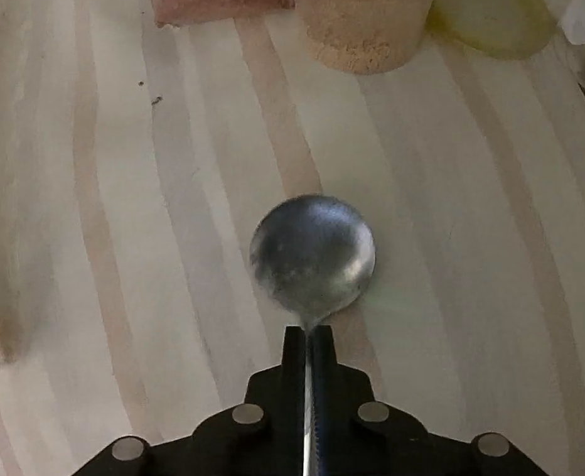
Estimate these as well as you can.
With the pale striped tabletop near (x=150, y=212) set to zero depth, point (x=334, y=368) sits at -4.8 centimeters.
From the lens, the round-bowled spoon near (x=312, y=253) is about 12.4 centimeters away.
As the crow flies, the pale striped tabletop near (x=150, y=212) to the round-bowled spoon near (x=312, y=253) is 6.6 centimeters.
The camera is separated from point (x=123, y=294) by 13.9 centimeters.
